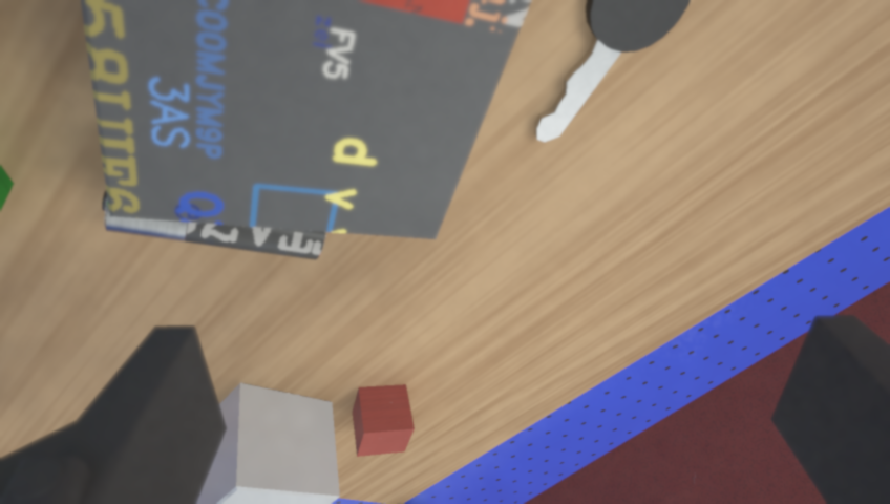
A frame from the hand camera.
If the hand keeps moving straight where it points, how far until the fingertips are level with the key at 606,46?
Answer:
7.1 centimetres.
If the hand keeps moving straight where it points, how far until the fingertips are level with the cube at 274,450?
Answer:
6.5 centimetres.
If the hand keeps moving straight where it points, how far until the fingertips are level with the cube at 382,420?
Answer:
8.5 centimetres.
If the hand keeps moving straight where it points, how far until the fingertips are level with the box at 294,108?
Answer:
2.7 centimetres.
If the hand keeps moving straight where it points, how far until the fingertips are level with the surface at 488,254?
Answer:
8.9 centimetres.
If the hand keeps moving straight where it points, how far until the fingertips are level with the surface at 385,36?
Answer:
2.7 centimetres.
